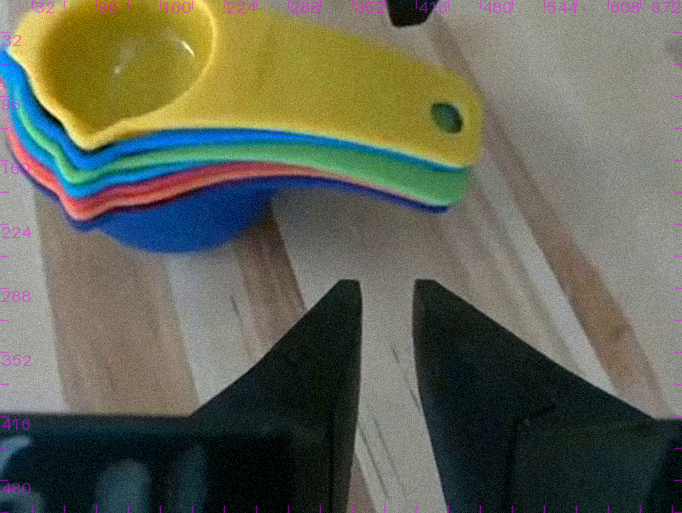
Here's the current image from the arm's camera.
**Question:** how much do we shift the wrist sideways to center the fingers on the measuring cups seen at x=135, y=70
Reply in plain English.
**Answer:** Roughly 7.2 centimetres left for the measuring cups seen at x=135, y=70.

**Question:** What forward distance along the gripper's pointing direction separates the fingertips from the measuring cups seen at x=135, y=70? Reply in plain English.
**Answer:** About 7.1 centimetres, forward only.

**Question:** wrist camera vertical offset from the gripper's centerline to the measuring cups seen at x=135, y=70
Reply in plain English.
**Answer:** Just 3.9 centimetres up.

